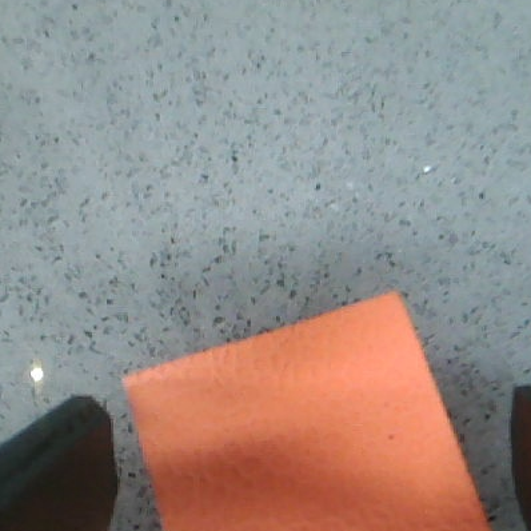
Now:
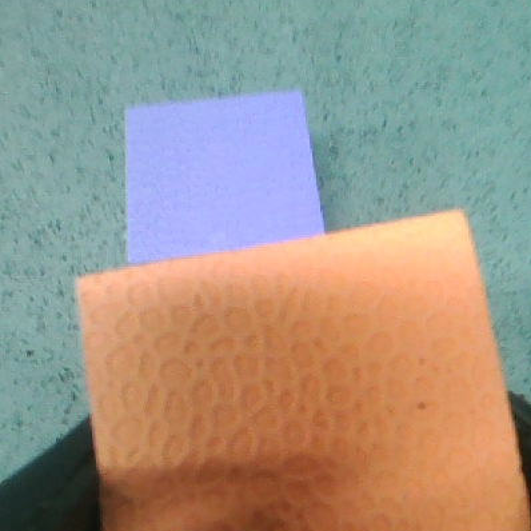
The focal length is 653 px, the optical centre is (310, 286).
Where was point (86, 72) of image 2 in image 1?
out of view
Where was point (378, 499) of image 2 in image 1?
moved
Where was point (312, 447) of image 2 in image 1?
moved
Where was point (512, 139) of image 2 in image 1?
[111, 125]
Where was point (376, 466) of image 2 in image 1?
moved
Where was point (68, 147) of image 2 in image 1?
out of view
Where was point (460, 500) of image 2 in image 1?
moved
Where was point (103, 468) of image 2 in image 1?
moved
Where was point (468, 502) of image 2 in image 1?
moved
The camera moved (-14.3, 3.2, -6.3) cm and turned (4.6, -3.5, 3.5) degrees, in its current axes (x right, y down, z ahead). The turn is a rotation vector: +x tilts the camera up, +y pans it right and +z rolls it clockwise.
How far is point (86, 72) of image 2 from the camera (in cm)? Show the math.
Match in image 1: out of view, so can't triangulate
Estimated depth ≈ 30.4 cm
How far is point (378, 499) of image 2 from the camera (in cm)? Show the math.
Match in image 1: it moved, so can't triangulate
Estimated depth ≈ 8.9 cm
